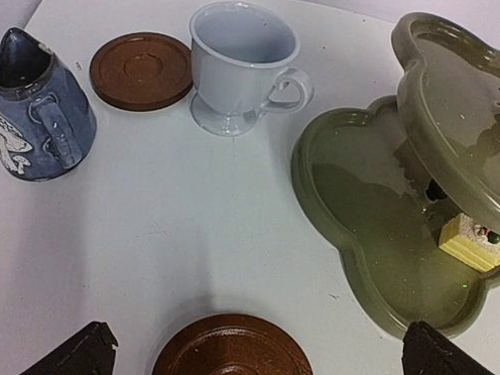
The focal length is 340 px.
Quick check: width of the white mug? I need it in centimetres. Roughly is fine. Around 8 centimeters, I'd say.
which one closer to camera, the brown coaster or the olive three-tier stand? I'd say the brown coaster.
Which object, the blue-grey pot or the yellow cake, has more distance to the camera? The yellow cake lies farther out.
How much distance separates the camera from the white mug? I need it in centimetres. Roughly is fine. It's 23 centimeters away.
